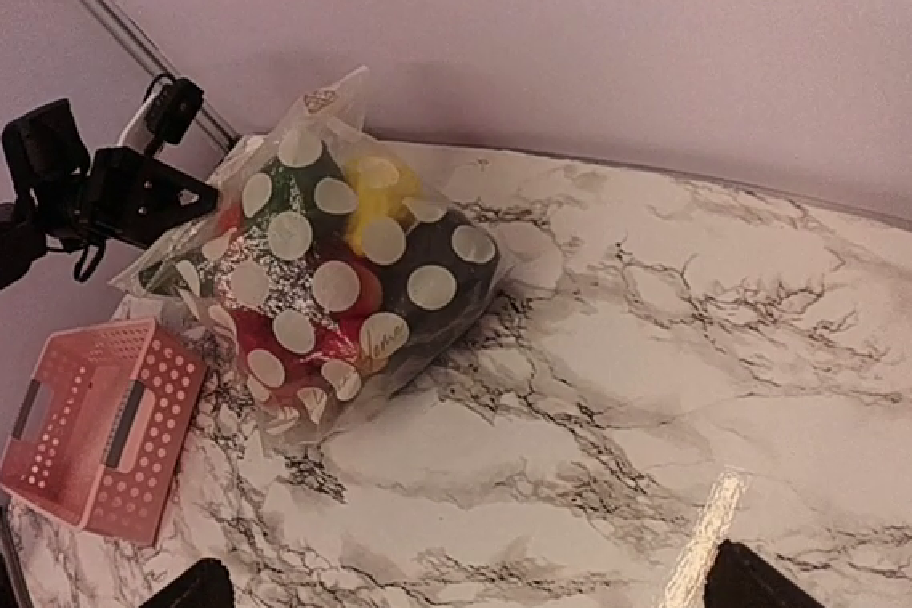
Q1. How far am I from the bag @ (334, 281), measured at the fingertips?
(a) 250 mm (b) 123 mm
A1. a

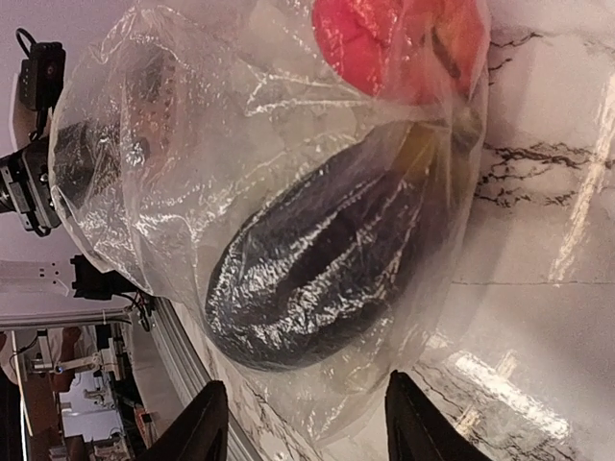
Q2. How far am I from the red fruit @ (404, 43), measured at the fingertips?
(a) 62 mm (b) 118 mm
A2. b

